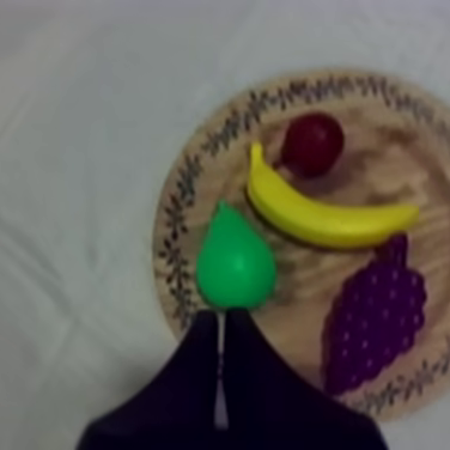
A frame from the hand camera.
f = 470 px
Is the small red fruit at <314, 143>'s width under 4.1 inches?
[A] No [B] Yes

B

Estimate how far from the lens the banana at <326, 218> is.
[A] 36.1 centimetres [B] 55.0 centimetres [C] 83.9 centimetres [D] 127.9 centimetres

A

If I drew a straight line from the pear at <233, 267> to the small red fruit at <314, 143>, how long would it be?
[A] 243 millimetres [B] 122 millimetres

B

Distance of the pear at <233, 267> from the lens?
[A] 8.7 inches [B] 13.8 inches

B

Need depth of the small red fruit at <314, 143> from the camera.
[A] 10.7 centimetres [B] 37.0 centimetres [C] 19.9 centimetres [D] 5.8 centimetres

B

